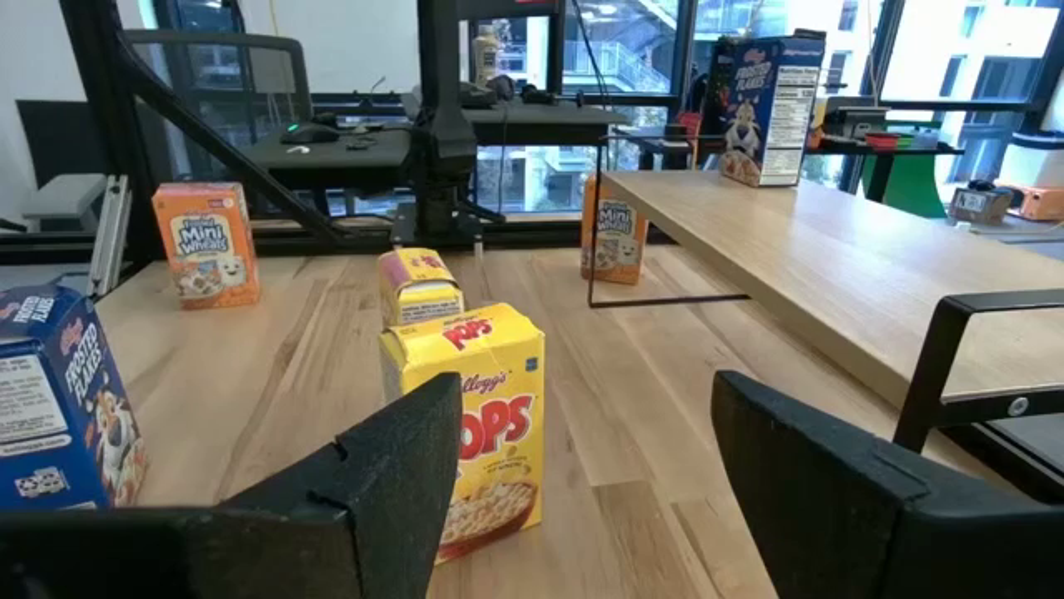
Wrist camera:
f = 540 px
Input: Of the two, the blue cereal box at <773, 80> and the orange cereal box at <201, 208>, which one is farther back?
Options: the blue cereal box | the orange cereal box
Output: the orange cereal box
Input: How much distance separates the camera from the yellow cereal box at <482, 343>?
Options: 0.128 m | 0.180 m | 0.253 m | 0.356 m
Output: 0.253 m
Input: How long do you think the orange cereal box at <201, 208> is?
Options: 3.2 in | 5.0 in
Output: 5.0 in
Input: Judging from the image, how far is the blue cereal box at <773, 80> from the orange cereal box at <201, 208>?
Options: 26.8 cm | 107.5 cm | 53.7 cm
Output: 53.7 cm
